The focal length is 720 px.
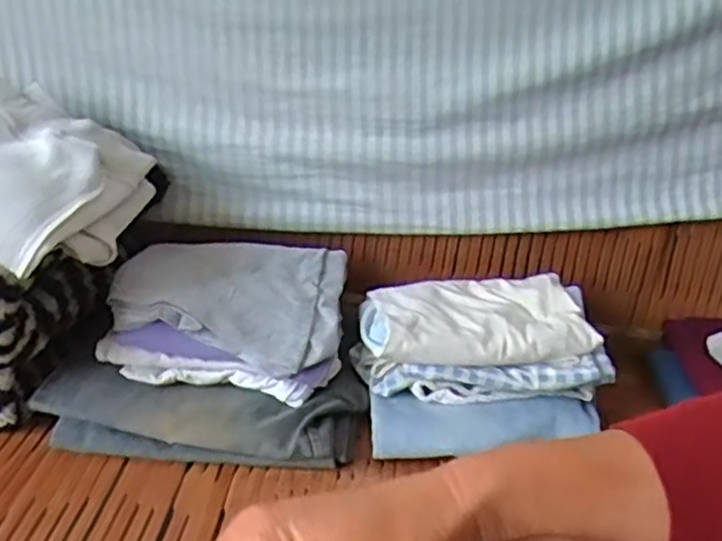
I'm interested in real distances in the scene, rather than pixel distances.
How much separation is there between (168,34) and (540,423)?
22.78 inches

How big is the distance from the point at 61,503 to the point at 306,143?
0.446 m

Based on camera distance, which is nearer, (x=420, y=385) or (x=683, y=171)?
(x=420, y=385)

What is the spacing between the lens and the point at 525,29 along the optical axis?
0.773 metres

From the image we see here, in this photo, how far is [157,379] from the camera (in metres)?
0.715

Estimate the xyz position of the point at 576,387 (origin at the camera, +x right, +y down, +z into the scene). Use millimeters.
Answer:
(212, 116, 707)

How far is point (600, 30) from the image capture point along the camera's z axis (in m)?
0.760

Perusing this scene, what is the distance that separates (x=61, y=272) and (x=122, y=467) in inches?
8.37

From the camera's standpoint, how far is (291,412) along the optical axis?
0.688 meters

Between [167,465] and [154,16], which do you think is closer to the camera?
[167,465]

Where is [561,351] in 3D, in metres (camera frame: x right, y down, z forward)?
(0.202, 0.081, 0.723)

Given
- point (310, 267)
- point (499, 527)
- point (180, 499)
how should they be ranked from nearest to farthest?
point (499, 527) < point (180, 499) < point (310, 267)

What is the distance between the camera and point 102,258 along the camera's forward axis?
664 mm

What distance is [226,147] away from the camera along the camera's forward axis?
32.49 inches

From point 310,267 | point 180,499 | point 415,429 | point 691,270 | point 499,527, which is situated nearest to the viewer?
point 499,527

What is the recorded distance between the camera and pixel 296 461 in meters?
0.663

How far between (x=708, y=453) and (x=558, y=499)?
7.9 cm

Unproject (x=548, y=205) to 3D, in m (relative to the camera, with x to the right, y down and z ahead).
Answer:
(0.215, -0.074, 0.824)

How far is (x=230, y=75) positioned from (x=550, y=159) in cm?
37.3

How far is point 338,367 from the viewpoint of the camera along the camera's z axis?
734 millimetres

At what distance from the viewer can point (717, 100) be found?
844 mm

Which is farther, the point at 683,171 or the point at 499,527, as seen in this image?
the point at 683,171

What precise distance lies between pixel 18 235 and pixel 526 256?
551 millimetres
